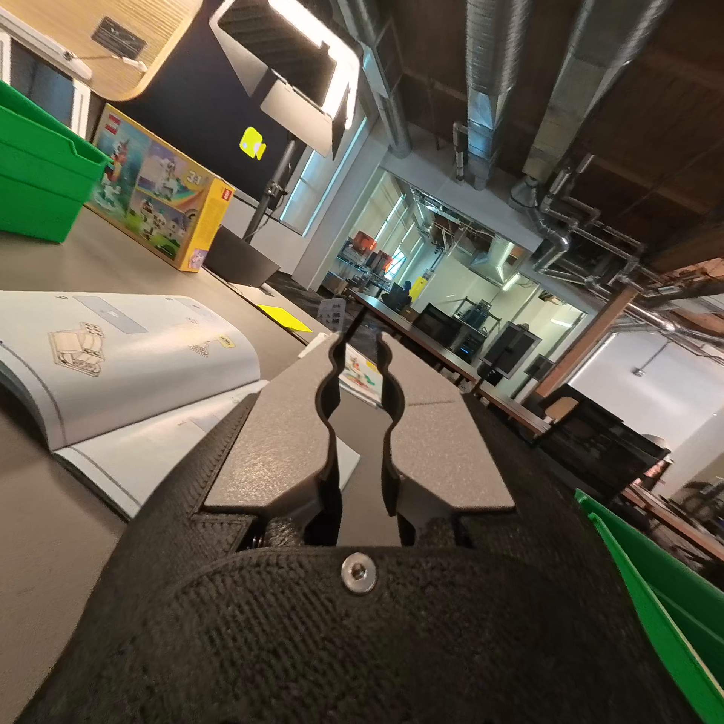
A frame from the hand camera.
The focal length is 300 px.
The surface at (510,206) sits 444 centimetres from the camera.
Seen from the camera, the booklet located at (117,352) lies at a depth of 19 centimetres.
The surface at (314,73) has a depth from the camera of 47 centimetres.
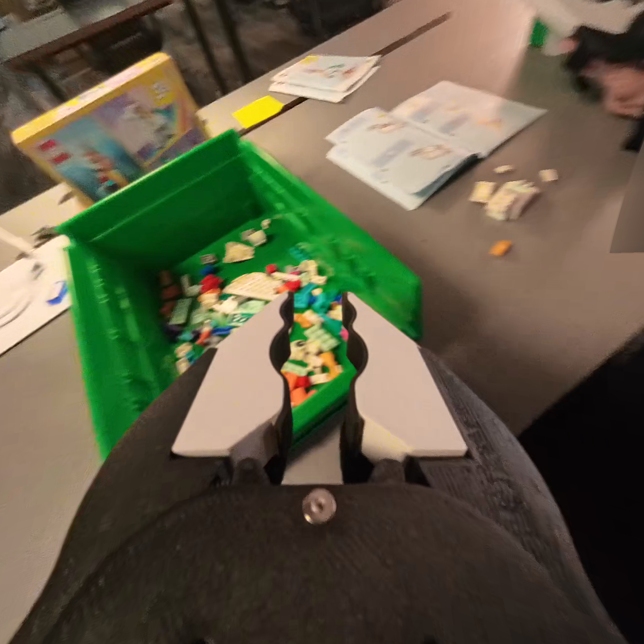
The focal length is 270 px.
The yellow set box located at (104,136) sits 32 centimetres from the camera.
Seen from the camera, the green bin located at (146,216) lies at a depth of 30 centimetres.
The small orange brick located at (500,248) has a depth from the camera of 28 centimetres.
